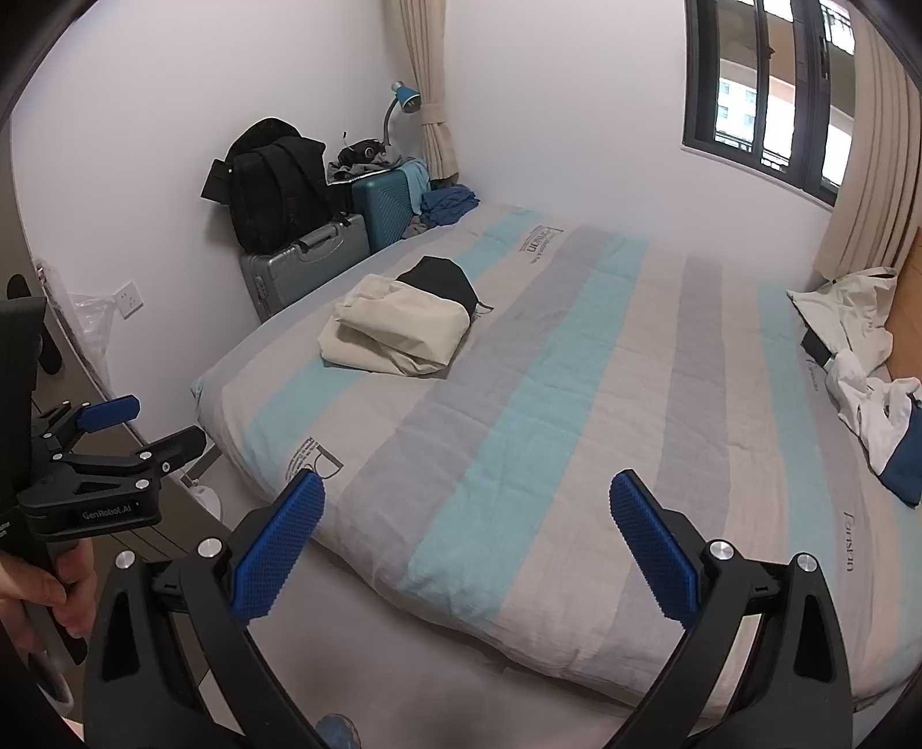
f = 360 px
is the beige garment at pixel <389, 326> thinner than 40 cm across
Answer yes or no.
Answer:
Yes.
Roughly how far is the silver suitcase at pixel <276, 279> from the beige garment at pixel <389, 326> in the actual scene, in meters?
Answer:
~0.60 m.
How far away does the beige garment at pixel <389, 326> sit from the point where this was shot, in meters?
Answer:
~0.65 m.
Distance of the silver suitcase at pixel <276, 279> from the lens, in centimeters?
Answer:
~97 cm.
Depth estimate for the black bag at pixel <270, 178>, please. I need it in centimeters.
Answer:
~86 cm.
